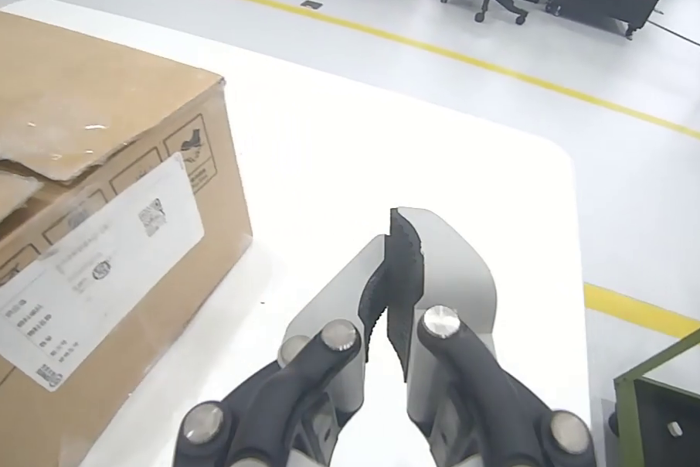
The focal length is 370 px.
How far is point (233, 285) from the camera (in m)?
0.324
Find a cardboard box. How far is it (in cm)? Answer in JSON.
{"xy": [79, 207], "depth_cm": 17.3}
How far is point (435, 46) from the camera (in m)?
2.212
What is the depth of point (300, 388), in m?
0.074
